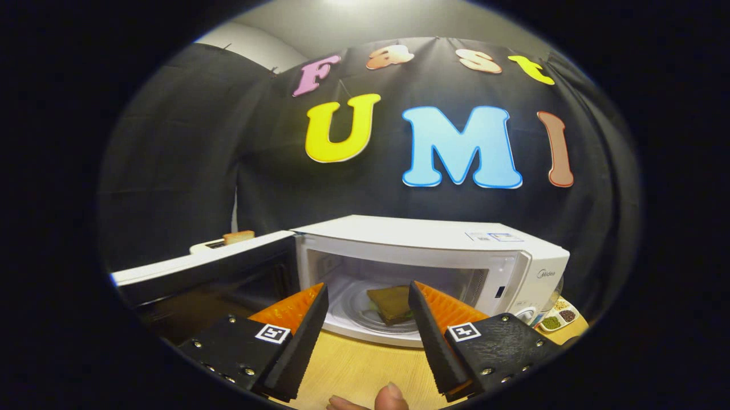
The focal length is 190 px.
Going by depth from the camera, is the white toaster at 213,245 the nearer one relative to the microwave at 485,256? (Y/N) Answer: N.
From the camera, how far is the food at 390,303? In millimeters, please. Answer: 322 millimeters.
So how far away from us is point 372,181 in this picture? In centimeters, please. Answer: 55.9 centimeters.
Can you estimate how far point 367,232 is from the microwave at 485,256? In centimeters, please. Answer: 17.7 centimeters.
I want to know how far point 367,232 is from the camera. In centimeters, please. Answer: 29.2 centimeters.
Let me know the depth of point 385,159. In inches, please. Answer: 21.3 inches.
